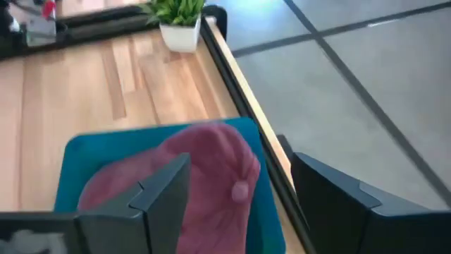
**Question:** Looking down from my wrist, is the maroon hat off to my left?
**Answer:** yes

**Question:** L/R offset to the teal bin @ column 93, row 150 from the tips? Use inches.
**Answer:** left 7.9 in

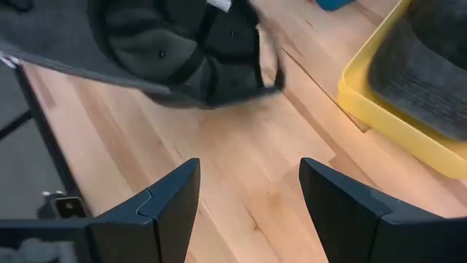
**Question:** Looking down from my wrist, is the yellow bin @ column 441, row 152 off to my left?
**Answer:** no

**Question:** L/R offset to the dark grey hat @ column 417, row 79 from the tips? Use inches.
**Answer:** right 8.0 in

